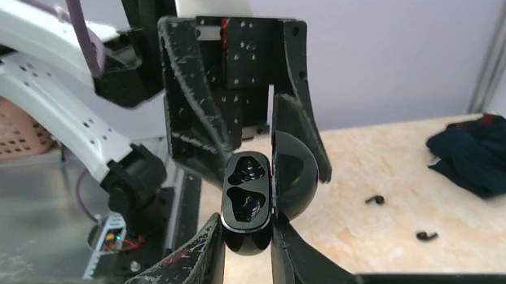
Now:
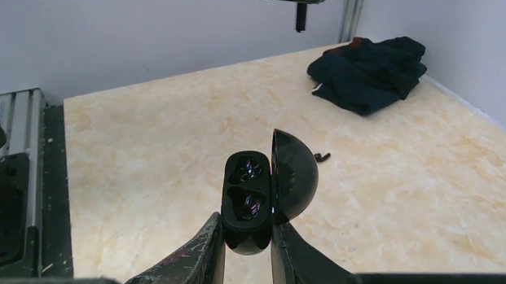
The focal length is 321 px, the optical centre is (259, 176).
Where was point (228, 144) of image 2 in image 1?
[335, 206]
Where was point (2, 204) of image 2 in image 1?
[153, 226]
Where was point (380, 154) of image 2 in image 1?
[497, 244]
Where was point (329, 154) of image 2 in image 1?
[436, 234]
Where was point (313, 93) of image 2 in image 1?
[429, 166]
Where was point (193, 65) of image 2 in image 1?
hidden
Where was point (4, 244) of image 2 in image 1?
[149, 258]
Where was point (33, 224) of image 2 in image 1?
[170, 247]
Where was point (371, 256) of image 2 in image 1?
out of view
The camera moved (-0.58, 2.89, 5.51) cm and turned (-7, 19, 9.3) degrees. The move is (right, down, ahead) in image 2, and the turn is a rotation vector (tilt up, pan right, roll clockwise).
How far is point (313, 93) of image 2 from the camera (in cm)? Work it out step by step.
In image 1: (429, 166)
Lens distortion: small
With the camera's turn undone = (429, 166) rotated by (7, -19, -9.3) degrees = (305, 113)
Disparity in y = 113 - 93 = 20 px
Pixels from centre = 113 - 176 = -63 px
Depth = (focal length * move down - pixels from centre * move ahead) / disparity = (321 * 2.89 - (-63) * 5.51) / 20 = (927.69 - (-347.13)) / 20 = 1274.82 / 20 = 63.7 cm
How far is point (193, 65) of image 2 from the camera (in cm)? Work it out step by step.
In image 1: hidden, so can't triangulate
Depth ≈ 73.5 cm
